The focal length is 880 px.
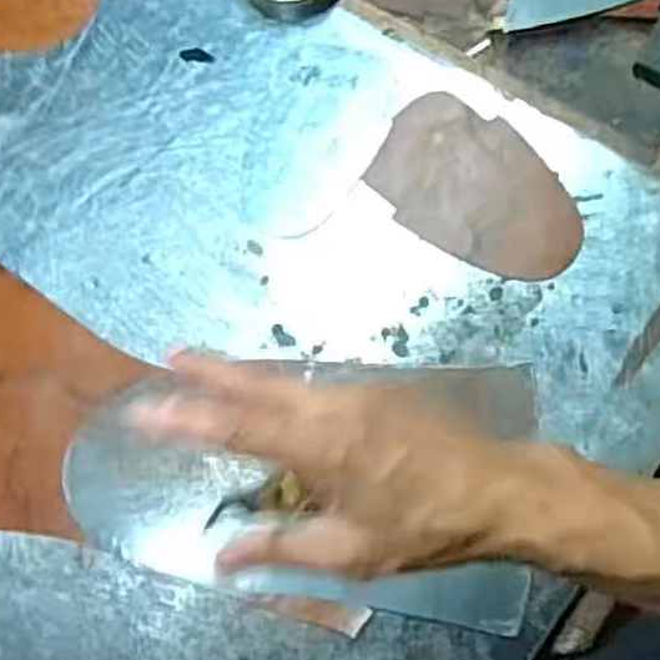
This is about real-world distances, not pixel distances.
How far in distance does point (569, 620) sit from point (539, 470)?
206 mm

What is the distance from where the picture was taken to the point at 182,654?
0.53m

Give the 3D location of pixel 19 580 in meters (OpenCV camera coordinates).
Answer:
(-0.194, 0.158, 0.556)

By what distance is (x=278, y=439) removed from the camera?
353 mm

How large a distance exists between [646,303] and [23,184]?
0.45 meters

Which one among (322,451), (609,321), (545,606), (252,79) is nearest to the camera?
(322,451)

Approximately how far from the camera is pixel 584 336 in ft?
1.85

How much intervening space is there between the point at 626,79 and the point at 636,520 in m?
0.42

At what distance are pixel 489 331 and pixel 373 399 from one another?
215mm

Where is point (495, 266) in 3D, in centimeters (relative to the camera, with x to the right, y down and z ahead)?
(11.3, -4.2, 59.0)

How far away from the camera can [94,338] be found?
602mm

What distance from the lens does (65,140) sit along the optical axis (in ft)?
2.20

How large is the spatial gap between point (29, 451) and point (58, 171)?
0.21 metres

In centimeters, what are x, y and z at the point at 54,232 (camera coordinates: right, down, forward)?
(-19.6, -6.9, 64.1)

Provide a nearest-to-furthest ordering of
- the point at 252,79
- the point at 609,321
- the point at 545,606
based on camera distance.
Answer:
the point at 545,606 < the point at 609,321 < the point at 252,79

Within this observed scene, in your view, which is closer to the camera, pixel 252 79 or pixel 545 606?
pixel 545 606

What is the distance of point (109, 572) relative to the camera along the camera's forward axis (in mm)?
552

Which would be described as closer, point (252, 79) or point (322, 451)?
point (322, 451)

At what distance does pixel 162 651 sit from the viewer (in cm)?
53.0

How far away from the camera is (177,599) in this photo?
539 mm

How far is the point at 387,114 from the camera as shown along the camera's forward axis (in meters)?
0.65

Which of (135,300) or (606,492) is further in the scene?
(135,300)

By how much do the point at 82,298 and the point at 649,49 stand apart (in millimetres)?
455
